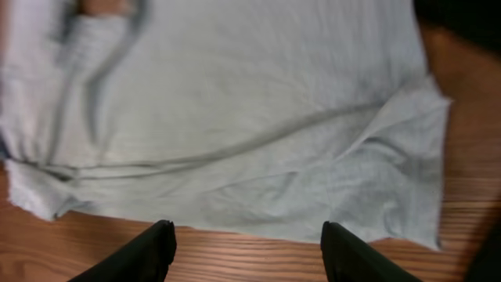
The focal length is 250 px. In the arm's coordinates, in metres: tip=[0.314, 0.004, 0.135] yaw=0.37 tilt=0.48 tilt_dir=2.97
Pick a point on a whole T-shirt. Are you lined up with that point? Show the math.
Whole T-shirt: at (218, 114)
Where the gripper would land: (316, 152)
Error right in the image ≈ -0.103 m
Error up in the image ≈ 0.029 m
Image right, in the arm's axes = (cos(yaw), sin(yaw)) = (cos(0.37), sin(0.37)) = (0.932, 0.362)
Image up, in the arm's axes = (-sin(yaw), cos(yaw)) = (-0.362, 0.932)
Move = error right × image right + error up × image up = -0.103 × (0.932, 0.362) + 0.029 × (-0.362, 0.932) = (-0.106, -0.010) m
Target = tip + move = (0.314, 0.004) + (-0.106, -0.010) = (0.208, -0.006) m
Distance to move = √((-0.106)² + (-0.010)²) = 0.106 m
Lined up (within 0.02 m)? 0.106 ≥ 0.02, so no
